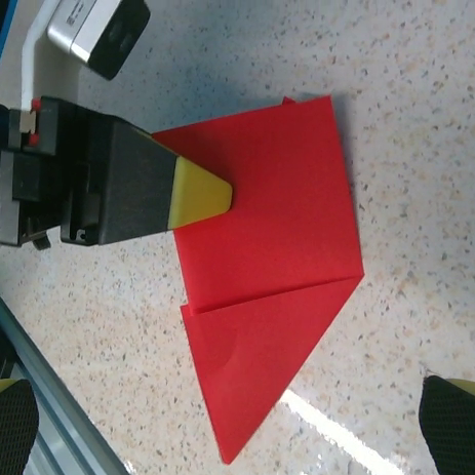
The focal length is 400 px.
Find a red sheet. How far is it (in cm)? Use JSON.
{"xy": [273, 256], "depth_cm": 21.5}
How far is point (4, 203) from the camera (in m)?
0.17
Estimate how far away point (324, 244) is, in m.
0.21
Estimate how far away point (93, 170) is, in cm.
19.1
